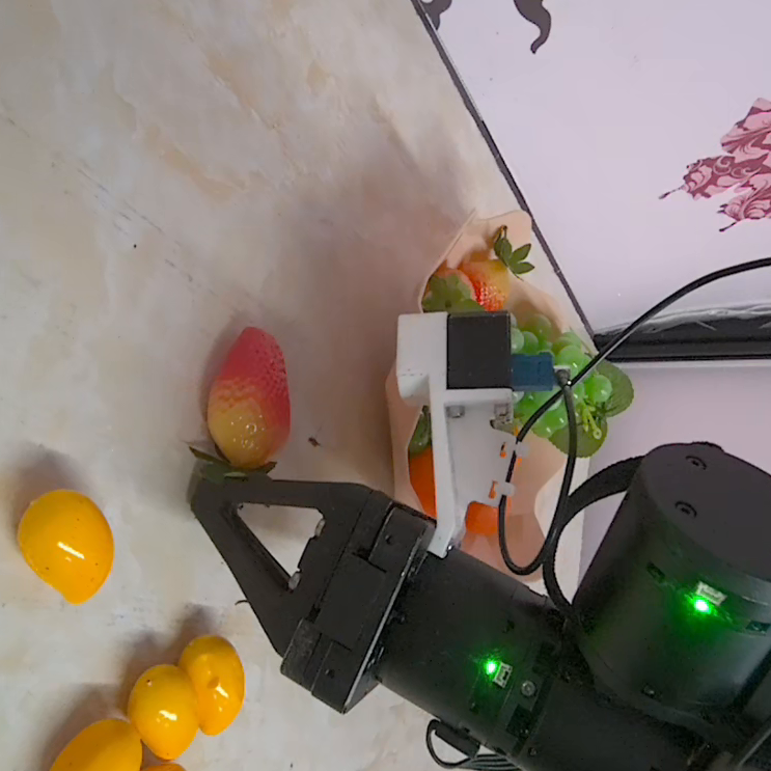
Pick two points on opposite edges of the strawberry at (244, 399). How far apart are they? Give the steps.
Physical size ≈ 3.6 cm
Edges: (208, 399), (288, 399)
Apparent size = 288 − 208 = 80 px
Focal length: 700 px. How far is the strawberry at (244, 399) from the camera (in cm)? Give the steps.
Distance = focal length × physical size ÷ apparent size = 700 × 3.6 ÷ 80 = 31.5 cm
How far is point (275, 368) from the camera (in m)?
0.313
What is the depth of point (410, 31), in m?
0.464
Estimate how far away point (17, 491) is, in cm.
23.1
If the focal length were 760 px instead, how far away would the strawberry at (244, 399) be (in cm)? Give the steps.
Distance = focal length × physical size ÷ apparent size = 760 × 3.6 ÷ 80 = 34.2 cm
